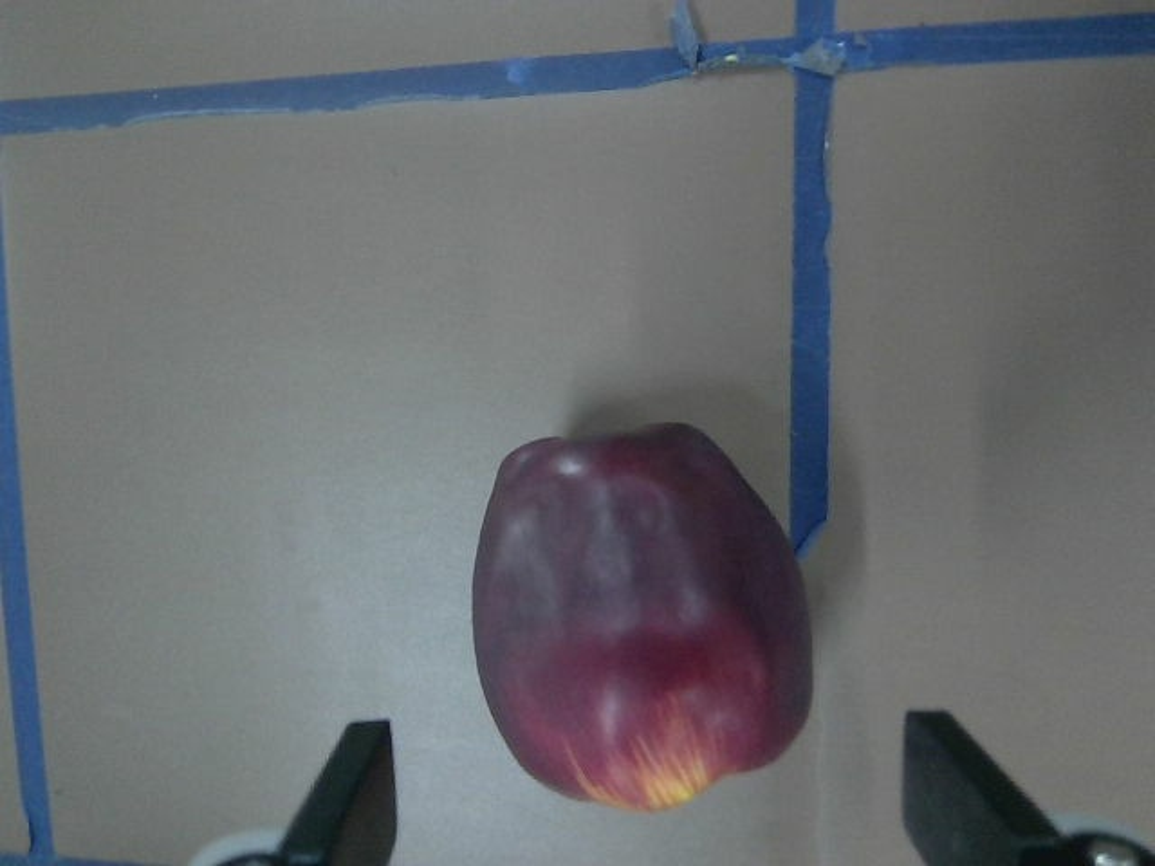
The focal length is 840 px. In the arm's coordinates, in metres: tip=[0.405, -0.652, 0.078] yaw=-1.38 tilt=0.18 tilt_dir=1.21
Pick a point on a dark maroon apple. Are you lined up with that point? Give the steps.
Dark maroon apple: pixel (643, 623)
Going straight down, the gripper lands at: (647, 712)
Gap right in the image ≈ -0.002 m
Gap up in the image ≈ 0.017 m
Image right, in the arm's axes = (cos(yaw), sin(yaw)) = (cos(-1.38), sin(-1.38)) = (0.190, -0.982)
Image up, in the arm's axes = (-sin(yaw), cos(yaw)) = (0.982, 0.190)
Move = gap right × image right + gap up × image up = -0.002 × (0.190, -0.982) + 0.017 × (0.982, 0.190) = (0.016, 0.005) m
Target = tip + move = (0.405, -0.652) + (0.016, 0.005) = (0.421, -0.647) m
Distance to move = √(0.016² + 0.005²) = 0.017 m
Lined up (within 0.02 m)? 0.017 < 0.02, so yes
